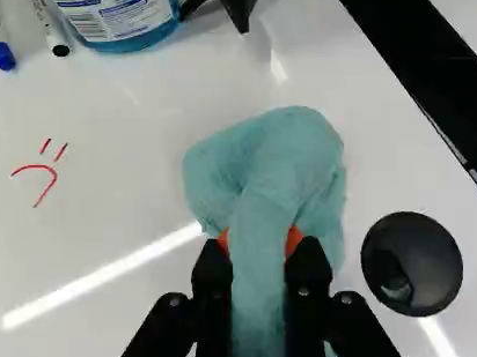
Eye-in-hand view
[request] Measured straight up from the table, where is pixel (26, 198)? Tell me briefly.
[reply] Its height is 0.0 cm.
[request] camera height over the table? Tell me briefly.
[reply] It's 26.1 cm up.
